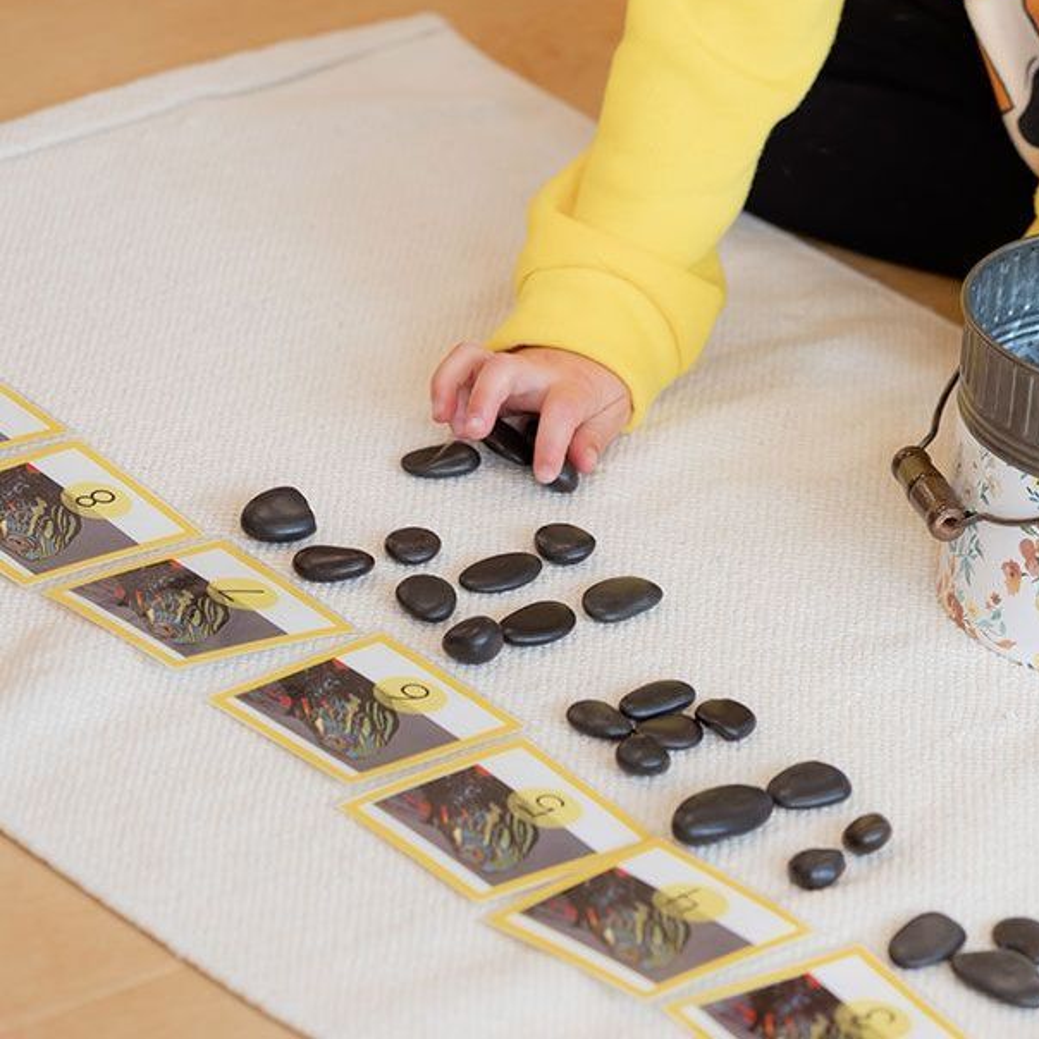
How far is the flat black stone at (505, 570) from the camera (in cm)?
202.1
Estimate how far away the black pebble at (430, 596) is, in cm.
200.0
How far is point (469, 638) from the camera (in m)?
1.978
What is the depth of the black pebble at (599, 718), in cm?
194.1
